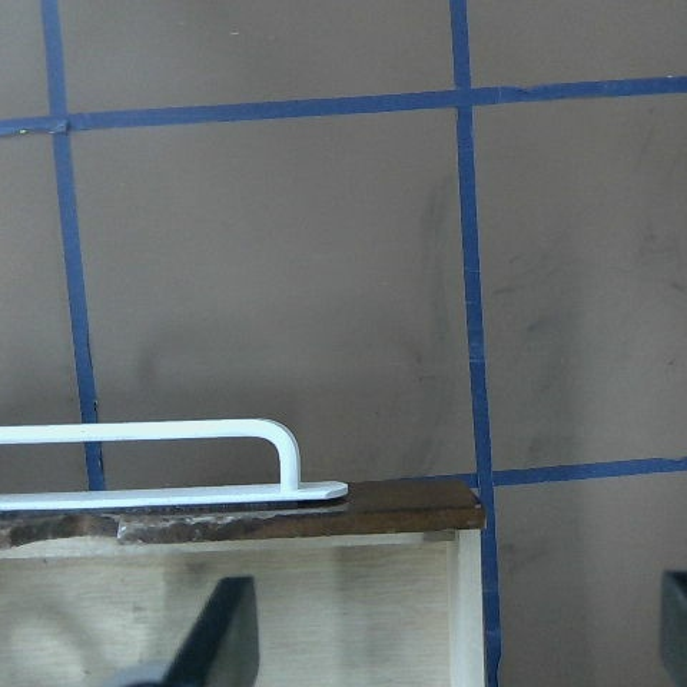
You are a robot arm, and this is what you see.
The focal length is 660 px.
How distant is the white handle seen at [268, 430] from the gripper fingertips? The white handle seen at [268, 430] is located 145 mm from the end effector's fingertips.
